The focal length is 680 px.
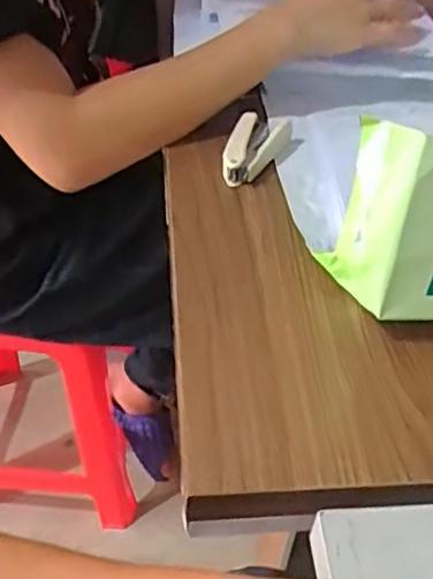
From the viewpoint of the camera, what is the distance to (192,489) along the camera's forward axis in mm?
341

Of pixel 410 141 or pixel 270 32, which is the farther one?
pixel 270 32

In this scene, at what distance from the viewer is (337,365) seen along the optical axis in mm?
408

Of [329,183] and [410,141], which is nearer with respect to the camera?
[410,141]

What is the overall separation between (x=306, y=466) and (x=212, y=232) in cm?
20.8

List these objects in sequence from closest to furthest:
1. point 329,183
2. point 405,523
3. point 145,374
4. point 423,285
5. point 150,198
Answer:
1. point 405,523
2. point 423,285
3. point 329,183
4. point 150,198
5. point 145,374

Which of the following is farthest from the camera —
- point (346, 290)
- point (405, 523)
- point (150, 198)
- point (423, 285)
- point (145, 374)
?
point (145, 374)

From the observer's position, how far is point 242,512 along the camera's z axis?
1.158 ft

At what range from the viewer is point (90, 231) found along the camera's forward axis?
2.349 ft

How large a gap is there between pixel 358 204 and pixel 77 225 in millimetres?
392

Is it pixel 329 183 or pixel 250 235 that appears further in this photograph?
pixel 329 183

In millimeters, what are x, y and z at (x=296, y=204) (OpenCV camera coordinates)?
(63, -66, 539)

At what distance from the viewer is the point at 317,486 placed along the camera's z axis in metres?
0.35

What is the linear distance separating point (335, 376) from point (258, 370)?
0.152 feet

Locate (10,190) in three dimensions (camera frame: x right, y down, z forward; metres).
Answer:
(-0.196, -0.093, 0.674)

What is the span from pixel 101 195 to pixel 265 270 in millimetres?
279

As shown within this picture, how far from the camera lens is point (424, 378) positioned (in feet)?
1.34

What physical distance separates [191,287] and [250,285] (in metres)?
0.04

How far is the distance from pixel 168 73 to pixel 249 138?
0.281ft

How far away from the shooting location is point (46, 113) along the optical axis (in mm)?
551

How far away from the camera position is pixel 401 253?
38.5 centimetres

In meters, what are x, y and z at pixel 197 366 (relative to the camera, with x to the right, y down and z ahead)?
(-0.011, 0.046, 0.408)

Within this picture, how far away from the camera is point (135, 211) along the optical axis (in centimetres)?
72.1
